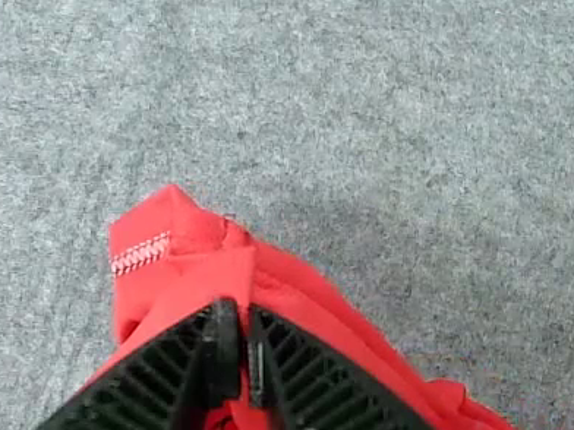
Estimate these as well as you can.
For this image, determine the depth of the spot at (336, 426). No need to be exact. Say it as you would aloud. Ninety-four millimetres
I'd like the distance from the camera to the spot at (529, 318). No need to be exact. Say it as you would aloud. Two hundred sixty-eight millimetres
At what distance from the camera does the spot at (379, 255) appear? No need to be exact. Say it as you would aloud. Two hundred seventy millimetres
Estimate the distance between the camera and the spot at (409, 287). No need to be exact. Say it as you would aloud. Two hundred sixty-seven millimetres
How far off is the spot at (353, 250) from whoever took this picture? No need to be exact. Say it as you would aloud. Two hundred seventy millimetres
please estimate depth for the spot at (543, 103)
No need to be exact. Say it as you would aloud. Two hundred ninety-three millimetres
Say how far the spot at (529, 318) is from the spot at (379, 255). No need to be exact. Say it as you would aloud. Sixty-three millimetres
